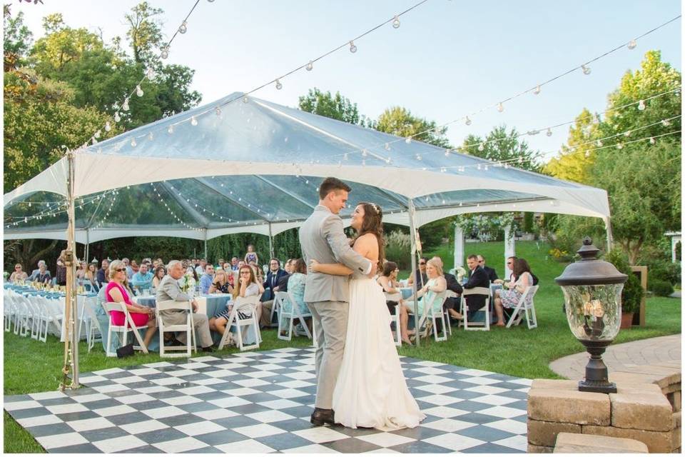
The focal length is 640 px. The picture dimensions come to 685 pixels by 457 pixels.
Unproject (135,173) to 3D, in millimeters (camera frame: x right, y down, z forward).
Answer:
(-2045, -538, 6324)

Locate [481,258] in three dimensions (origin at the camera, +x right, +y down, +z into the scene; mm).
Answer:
(2084, 442, 9578)

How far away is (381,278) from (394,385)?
12.3ft

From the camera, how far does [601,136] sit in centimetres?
2477

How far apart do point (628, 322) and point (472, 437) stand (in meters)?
6.47

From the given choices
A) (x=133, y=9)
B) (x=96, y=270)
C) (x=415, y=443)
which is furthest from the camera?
(x=133, y=9)

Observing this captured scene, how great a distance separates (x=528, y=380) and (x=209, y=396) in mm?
2721

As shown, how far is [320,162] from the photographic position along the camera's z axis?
7.30 meters

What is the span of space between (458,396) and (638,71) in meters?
25.2

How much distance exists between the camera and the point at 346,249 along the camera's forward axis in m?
3.95

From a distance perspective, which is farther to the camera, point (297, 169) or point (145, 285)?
point (145, 285)

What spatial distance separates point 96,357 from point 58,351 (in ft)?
3.05

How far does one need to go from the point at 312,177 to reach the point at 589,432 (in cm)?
787

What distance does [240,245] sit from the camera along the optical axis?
66.0 ft

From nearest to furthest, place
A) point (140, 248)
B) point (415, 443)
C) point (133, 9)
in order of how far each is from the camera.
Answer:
point (415, 443) < point (140, 248) < point (133, 9)

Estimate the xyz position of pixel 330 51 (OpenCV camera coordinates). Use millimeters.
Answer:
(-86, -1285, 4664)

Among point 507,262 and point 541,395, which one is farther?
point 507,262

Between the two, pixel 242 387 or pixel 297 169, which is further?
pixel 297 169

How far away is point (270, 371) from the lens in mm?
6180

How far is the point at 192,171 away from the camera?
6730 mm

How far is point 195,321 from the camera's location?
7.38 metres

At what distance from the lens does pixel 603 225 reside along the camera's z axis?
696 inches

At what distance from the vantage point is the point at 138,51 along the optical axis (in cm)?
2753
